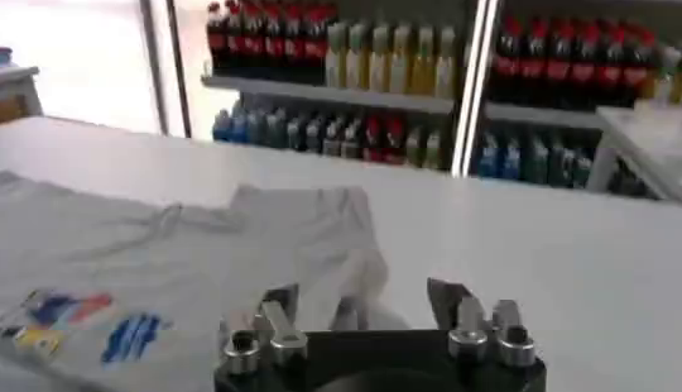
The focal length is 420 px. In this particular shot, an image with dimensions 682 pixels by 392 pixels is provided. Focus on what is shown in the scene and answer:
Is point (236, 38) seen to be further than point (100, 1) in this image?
No

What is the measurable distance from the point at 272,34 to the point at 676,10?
1308 mm

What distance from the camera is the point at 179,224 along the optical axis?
1.626 feet

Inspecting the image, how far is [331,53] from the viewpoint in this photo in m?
1.358

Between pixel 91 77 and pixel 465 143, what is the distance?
85.76 inches

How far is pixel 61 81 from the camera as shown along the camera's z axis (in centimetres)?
248.4

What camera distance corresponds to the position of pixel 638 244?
18.95 inches

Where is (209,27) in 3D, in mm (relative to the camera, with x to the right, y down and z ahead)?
(-447, -571, 1445)

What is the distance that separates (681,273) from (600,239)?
3.35 inches

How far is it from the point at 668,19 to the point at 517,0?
0.489m

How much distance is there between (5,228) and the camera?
48.1cm

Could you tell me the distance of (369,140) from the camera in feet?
4.654

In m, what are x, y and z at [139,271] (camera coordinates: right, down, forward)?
(-0.198, 0.074, 0.416)

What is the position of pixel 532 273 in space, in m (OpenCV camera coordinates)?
(0.201, 0.081, 0.428)

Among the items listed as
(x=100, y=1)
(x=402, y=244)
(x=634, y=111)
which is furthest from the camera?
(x=100, y=1)

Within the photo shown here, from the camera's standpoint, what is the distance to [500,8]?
3.515 ft

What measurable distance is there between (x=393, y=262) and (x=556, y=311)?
162 mm

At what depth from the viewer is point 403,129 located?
56.79 inches

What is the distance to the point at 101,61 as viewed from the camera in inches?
92.08

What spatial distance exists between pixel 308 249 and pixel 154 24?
2.108m

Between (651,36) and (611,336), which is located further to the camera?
(651,36)

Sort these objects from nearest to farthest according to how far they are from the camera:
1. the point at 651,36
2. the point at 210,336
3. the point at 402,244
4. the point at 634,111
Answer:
the point at 210,336 → the point at 402,244 → the point at 634,111 → the point at 651,36
